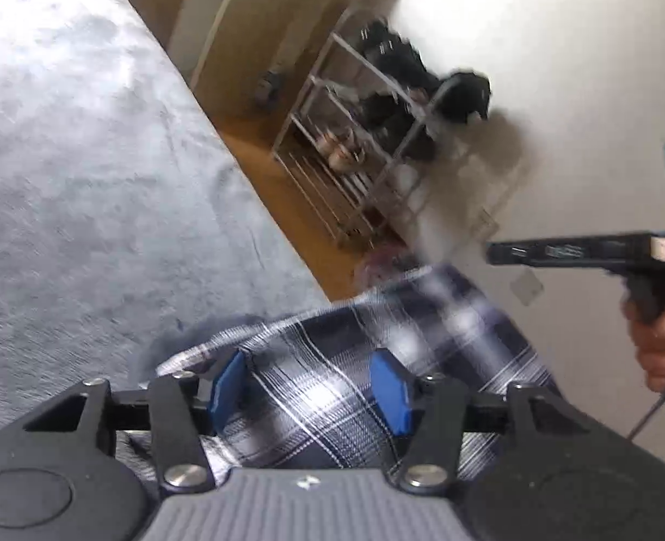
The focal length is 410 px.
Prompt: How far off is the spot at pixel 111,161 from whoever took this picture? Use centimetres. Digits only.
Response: 32.7

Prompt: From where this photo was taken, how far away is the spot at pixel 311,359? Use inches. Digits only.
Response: 6.9

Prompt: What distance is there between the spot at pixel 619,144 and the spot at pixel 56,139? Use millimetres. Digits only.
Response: 1147

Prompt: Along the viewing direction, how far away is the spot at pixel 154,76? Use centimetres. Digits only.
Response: 47.7

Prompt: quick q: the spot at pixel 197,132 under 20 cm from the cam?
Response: no

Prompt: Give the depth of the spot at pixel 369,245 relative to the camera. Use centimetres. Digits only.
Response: 130.7

